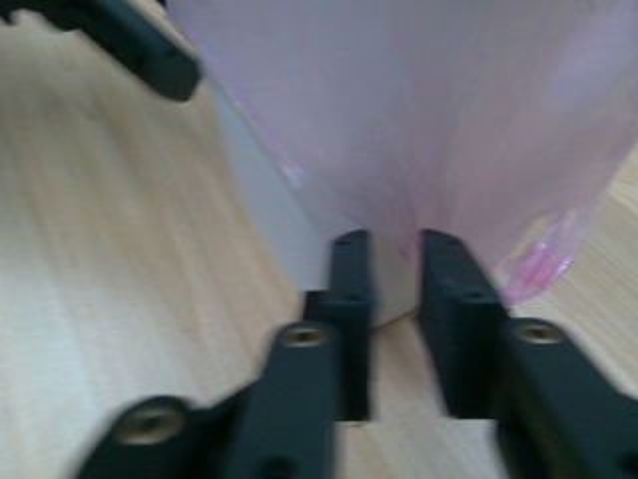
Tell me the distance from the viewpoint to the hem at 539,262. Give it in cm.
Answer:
19.1 centimetres
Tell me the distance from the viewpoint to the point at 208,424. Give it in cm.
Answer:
6.0 centimetres
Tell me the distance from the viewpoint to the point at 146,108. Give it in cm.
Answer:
25.4 centimetres
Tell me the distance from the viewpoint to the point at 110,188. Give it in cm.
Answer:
22.0 centimetres
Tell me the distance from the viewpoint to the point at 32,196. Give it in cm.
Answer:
21.7 centimetres
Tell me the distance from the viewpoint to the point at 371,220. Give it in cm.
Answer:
14.3 centimetres
